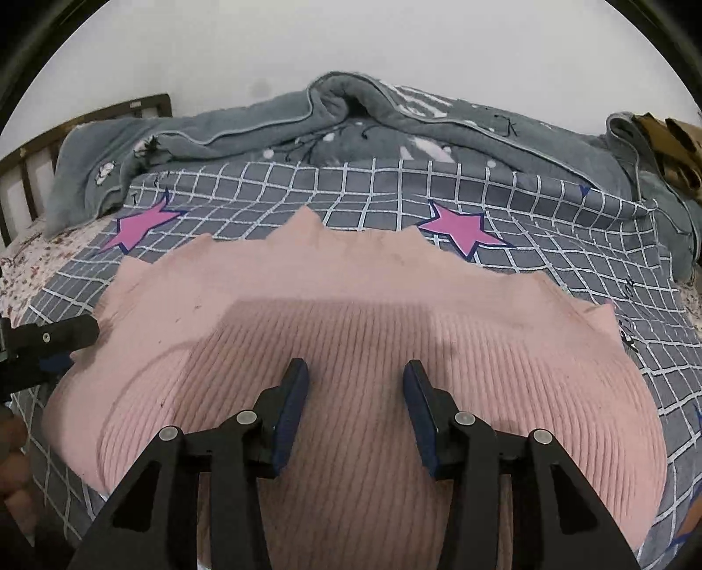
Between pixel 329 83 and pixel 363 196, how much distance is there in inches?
9.18

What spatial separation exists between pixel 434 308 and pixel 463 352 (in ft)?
0.119

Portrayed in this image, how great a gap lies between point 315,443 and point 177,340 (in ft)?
0.300

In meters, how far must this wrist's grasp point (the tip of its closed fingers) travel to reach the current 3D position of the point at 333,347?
0.018

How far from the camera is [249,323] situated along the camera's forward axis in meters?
0.136

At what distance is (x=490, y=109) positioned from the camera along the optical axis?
0.462 metres

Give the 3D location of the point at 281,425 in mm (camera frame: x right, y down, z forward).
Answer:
(-23, 38, 74)

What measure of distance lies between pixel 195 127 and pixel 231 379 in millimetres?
598

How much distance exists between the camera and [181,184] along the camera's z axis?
366mm

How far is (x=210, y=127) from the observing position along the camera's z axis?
1.370 ft

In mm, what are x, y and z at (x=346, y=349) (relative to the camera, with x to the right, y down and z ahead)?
(-5, 24, 126)

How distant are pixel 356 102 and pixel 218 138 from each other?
261 mm

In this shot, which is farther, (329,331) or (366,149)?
(366,149)

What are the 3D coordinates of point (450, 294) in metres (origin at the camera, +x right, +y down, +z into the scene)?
(0.062, -0.003, 0.170)

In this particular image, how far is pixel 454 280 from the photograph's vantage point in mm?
187

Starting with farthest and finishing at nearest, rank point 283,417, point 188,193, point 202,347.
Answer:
1. point 188,193
2. point 202,347
3. point 283,417

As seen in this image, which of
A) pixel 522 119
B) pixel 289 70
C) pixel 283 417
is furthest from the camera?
pixel 289 70

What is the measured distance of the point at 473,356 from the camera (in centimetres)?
12.1

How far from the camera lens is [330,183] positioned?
1.249 feet

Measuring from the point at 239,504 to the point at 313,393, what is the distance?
65 millimetres

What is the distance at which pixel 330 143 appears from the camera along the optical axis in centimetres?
38.3

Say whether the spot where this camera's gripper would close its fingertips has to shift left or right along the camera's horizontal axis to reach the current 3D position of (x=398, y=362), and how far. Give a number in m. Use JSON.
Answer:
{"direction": "right", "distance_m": 0.018}

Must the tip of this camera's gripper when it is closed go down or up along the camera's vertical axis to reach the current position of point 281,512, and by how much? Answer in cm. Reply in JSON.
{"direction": "down", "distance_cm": 3.6}

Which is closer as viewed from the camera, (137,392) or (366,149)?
(137,392)

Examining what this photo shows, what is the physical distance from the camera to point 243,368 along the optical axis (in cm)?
11.2

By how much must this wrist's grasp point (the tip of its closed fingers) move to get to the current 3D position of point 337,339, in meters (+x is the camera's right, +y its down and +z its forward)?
(-0.010, -0.017, 0.001)

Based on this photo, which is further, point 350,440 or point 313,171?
point 313,171
